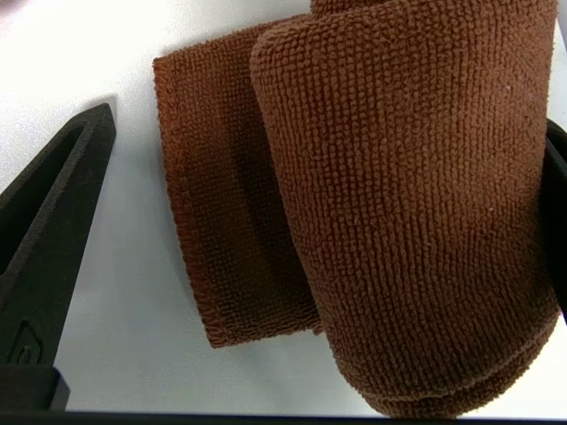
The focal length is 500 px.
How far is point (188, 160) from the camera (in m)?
0.12
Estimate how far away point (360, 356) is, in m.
0.10
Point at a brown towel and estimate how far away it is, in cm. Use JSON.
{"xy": [379, 127], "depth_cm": 8.5}
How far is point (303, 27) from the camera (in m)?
0.08
